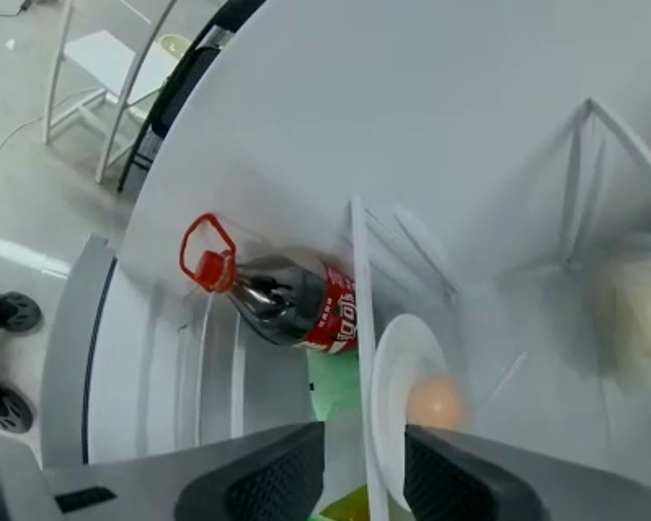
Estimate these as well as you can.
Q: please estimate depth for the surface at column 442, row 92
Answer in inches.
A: Around 5.3 in.
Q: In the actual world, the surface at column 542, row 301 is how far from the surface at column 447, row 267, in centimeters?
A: Around 16.8 cm.
